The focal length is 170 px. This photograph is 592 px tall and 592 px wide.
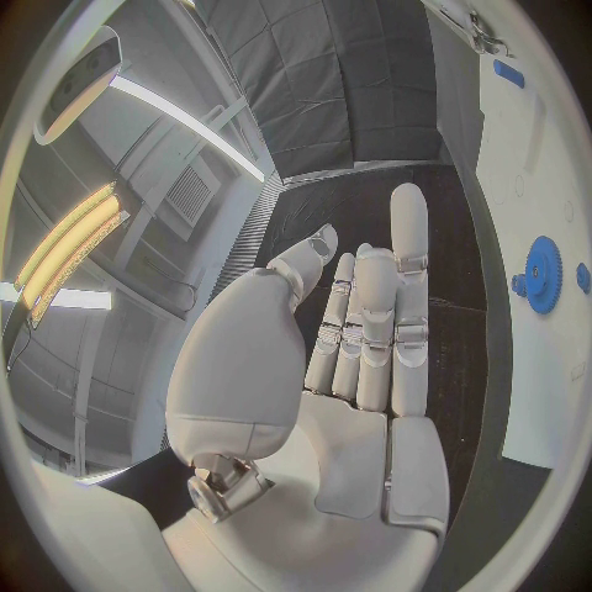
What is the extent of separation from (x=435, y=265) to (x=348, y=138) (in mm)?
851

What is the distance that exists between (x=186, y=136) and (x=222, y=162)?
19.35 inches

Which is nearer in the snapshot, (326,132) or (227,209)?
(326,132)

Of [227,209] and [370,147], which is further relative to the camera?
[227,209]

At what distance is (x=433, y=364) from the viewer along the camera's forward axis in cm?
52.1

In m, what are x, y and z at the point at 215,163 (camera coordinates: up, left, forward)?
(1.154, 0.894, 1.446)

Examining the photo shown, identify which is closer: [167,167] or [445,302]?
[445,302]

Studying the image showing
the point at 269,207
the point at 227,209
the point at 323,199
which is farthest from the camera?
the point at 227,209

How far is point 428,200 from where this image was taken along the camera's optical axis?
2.408 feet

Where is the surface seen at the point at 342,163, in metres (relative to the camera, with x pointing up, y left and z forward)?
(0.801, -0.324, 1.071)

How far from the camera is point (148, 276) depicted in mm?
1127

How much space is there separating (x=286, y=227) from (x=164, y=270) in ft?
3.83

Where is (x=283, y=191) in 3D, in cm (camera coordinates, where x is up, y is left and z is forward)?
(72.8, 13.3, 132.4)

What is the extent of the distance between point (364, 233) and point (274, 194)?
90.9 cm

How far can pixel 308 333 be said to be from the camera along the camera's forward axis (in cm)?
78.0

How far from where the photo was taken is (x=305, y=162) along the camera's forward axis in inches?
44.89

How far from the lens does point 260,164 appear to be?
1900 millimetres

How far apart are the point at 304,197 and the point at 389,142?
699 millimetres

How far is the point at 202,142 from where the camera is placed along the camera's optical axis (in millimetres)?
1189

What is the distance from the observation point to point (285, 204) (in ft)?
4.05

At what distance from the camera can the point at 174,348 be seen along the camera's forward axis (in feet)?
4.21

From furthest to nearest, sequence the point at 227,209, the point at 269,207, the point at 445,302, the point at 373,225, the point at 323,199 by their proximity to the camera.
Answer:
1. the point at 227,209
2. the point at 269,207
3. the point at 323,199
4. the point at 373,225
5. the point at 445,302

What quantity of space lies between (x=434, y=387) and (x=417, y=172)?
104.4cm
